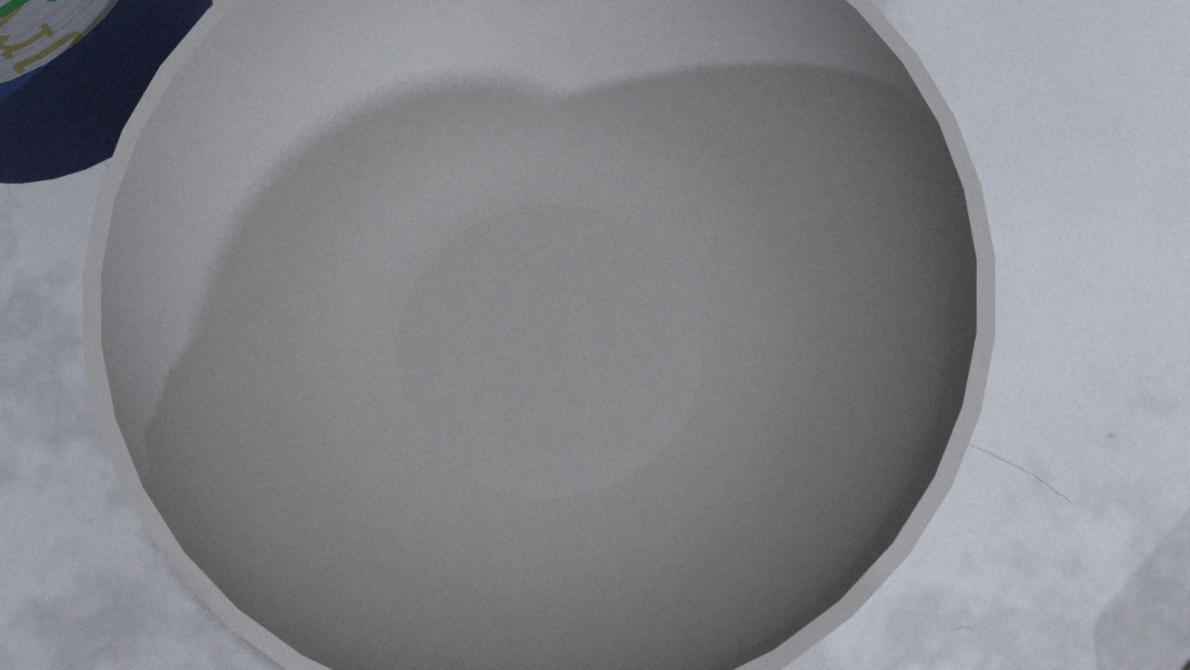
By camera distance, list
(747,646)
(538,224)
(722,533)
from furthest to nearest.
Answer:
1. (538,224)
2. (722,533)
3. (747,646)

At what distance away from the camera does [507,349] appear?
0.291m

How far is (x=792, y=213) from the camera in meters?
0.289

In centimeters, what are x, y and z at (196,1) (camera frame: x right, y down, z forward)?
(-8.0, -6.7, 30.6)

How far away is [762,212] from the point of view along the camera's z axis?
0.292m

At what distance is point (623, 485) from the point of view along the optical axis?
0.283 m

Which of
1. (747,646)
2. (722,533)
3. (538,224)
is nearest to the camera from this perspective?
(747,646)

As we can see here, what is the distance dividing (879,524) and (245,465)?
0.110 m

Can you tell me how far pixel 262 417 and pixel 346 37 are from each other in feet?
0.236

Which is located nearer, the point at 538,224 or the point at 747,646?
the point at 747,646

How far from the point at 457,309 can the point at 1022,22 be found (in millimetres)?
131

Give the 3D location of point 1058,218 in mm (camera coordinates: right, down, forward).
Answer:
(92, -23, 302)

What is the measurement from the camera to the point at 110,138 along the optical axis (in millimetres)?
302

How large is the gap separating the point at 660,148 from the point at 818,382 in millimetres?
56

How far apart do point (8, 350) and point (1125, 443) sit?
21.5cm

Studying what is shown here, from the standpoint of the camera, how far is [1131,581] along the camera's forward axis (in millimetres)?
281

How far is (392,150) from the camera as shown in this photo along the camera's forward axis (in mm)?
296

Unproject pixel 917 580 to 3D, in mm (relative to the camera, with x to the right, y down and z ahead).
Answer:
(60, 45, 281)

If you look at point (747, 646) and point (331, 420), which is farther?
point (331, 420)

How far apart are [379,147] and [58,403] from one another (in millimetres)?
79

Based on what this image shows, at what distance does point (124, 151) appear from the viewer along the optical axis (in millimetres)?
254

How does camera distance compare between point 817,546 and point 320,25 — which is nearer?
point 817,546

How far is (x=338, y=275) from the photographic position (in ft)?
0.961
